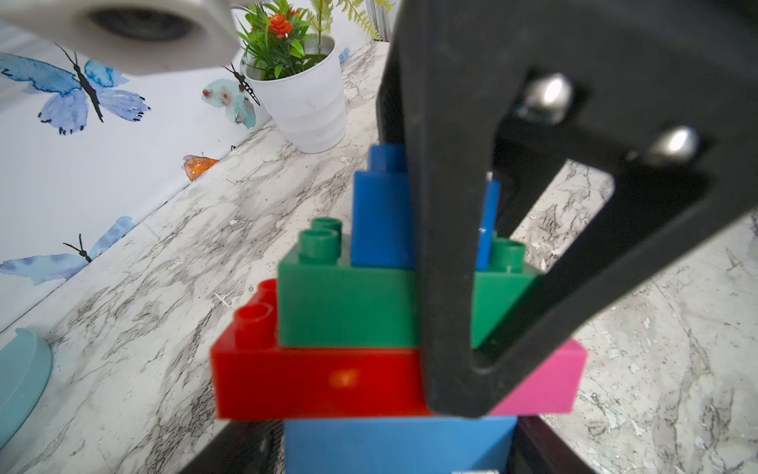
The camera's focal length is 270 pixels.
Question: Does the end effector need a leftward or rightward shift to align with the red block near <272, 382>?
1) right 2) left
Answer: 2

Question: quick one: wrist camera frame, up or down for the fingers to point at the red block near <272, 382>
1) down 2) up
Answer: 2

